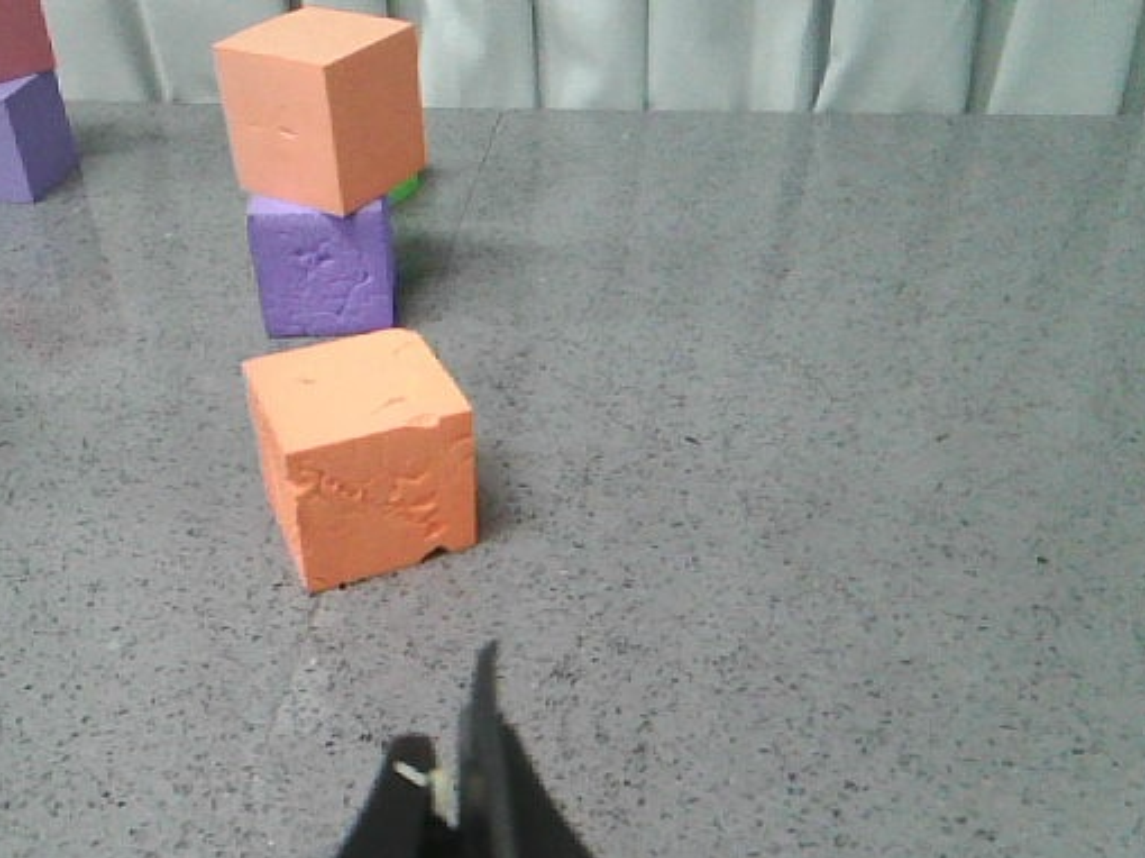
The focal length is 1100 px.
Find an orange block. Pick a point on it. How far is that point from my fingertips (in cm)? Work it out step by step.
Where the fingertips would meet: pixel (463, 816), depth ≈ 11.7 cm
Orange block: pixel (360, 416), depth ≈ 35.0 cm
Forward = object depth - fingertip depth = 35.0 - 11.7 = 23.3 cm
Right of the fingertips ≈ -2.7 cm
Down from the fingertips ≈ -6.3 cm
Distance = sqrt(forward^2 + right^2 + down^2) = sqrt(23.3^2 + (-2.7)^2 + (-6.3)^2) = 24.3 cm
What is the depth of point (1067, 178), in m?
0.599
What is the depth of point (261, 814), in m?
0.308
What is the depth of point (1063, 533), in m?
0.381
